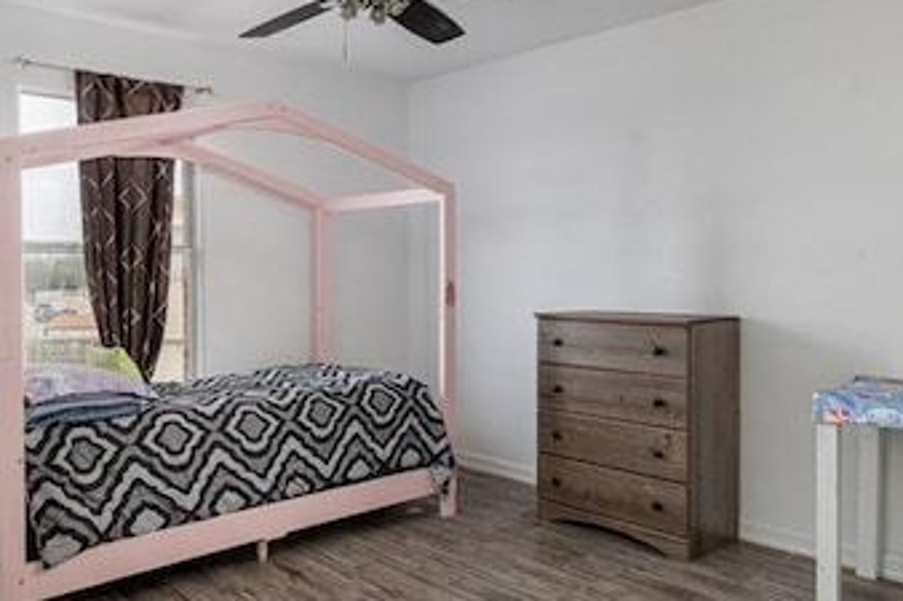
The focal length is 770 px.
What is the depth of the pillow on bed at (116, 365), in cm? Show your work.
Edges: (86, 356), (145, 377)
Physical size ≈ 29.9 cm
Apparent size = √((145 - 86)² + (377 - 356)²) = 63 px
Depth = focal length × physical size / apparent size = 770 × 29.9 / 63 = 365.4 cm
